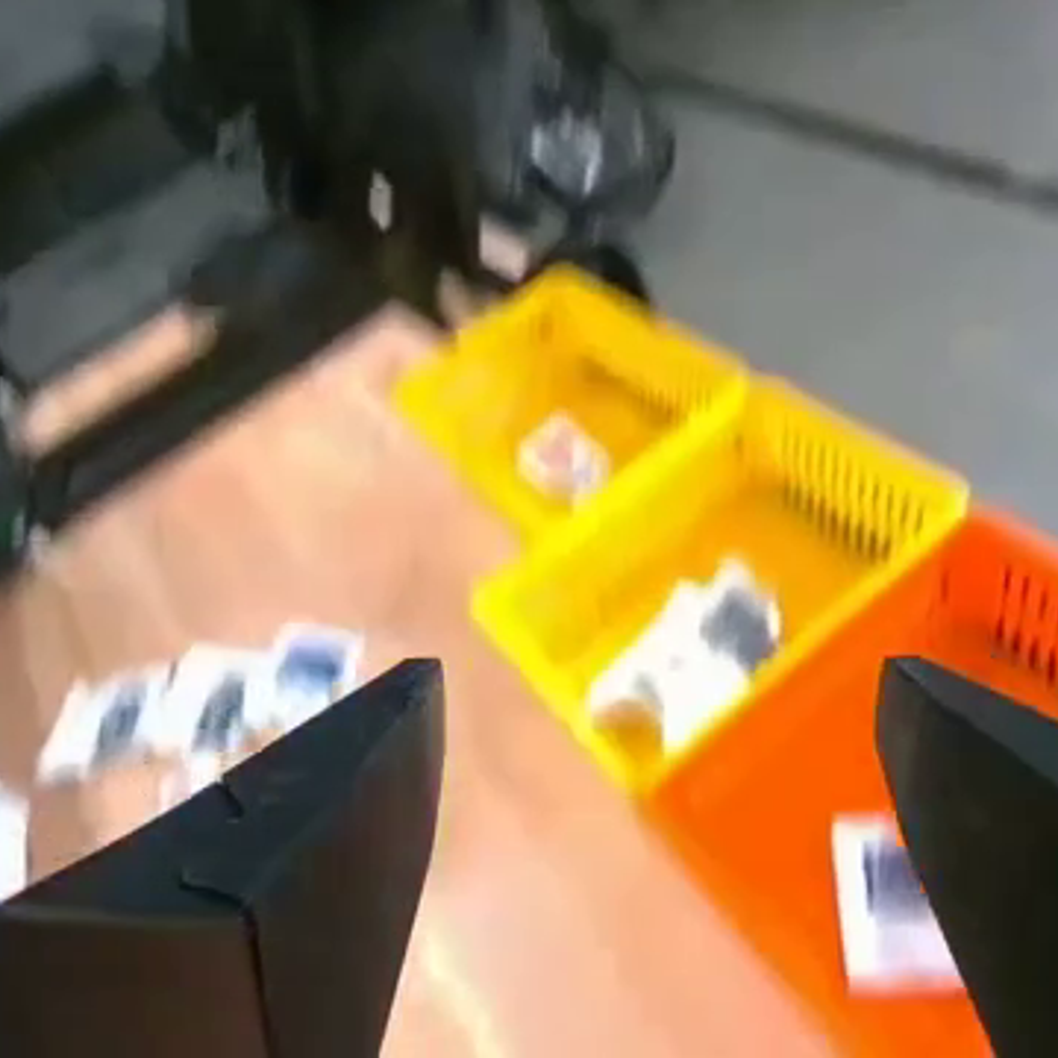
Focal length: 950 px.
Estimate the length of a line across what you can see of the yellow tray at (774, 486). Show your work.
Real size ≈ 15.6 cm
Edge pixels: (548, 700), (867, 432)
Apparent size = √((867 − 548)² + (700 − 432)²) = 417 px
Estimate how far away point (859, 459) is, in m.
0.36
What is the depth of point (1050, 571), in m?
0.30
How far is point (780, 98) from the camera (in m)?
2.57
